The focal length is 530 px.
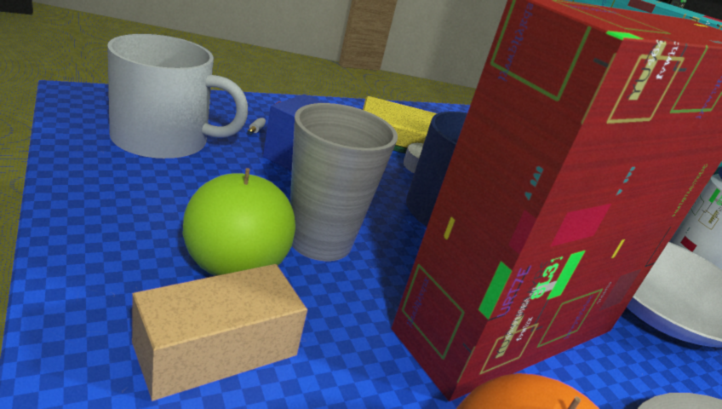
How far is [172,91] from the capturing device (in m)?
0.42

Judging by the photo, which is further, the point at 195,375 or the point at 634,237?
the point at 634,237

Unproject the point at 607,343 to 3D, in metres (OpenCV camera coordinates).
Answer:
(0.175, 0.099, 0.378)

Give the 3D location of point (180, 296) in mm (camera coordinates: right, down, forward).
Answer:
(-92, 47, 272)

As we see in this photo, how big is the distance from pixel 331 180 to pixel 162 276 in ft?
0.40

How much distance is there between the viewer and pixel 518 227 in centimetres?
24.5

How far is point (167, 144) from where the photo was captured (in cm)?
44.7

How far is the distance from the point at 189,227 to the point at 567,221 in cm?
21.0

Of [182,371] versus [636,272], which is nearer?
[182,371]

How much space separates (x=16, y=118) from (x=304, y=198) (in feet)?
7.18

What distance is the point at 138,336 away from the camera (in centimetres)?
26.9

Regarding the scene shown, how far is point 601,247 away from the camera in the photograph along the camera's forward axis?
29.3 cm

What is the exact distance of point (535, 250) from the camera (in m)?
0.25

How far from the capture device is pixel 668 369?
1.212 feet

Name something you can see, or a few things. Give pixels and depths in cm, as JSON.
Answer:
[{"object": "cup", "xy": [335, 175], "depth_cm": 33.8}, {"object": "bowl", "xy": [682, 297], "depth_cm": 44.4}, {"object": "box", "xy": [561, 186], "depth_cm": 23.1}]

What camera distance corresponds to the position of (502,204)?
0.825 ft

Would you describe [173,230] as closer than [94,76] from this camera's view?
Yes

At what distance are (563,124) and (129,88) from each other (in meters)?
0.34
